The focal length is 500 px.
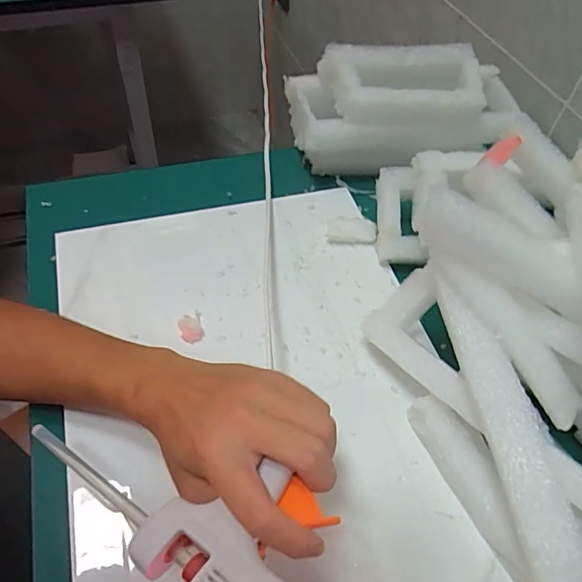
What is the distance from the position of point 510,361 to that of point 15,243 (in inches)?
52.70

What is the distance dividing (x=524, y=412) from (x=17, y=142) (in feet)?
4.262

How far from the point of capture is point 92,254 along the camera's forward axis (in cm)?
45.0

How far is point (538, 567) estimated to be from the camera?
0.271 meters

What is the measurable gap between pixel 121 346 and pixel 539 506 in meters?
0.280

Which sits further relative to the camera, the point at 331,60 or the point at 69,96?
the point at 69,96

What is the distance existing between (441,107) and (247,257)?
240 millimetres

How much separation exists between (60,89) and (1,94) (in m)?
0.130

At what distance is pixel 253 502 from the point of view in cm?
24.0

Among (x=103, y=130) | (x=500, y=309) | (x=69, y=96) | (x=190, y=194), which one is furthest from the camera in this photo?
(x=103, y=130)

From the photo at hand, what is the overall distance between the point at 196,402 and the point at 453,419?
18.4 centimetres

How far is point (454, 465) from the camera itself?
1.152 feet

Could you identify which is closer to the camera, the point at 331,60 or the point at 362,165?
the point at 331,60

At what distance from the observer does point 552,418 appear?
30.4cm

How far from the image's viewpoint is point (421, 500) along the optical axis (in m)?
0.350

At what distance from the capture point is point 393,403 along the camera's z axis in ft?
1.296

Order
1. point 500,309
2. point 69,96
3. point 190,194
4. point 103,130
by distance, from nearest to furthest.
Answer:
point 500,309
point 190,194
point 69,96
point 103,130

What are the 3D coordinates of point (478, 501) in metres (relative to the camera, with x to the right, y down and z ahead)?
(0.127, 0.143, 0.337)

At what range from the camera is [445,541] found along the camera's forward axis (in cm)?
33.6

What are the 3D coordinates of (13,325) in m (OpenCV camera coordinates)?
(-0.198, 0.025, 0.354)

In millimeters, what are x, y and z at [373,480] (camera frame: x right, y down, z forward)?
(59, 136, 355)

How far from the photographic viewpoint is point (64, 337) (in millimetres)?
350

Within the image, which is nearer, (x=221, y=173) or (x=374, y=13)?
(x=221, y=173)
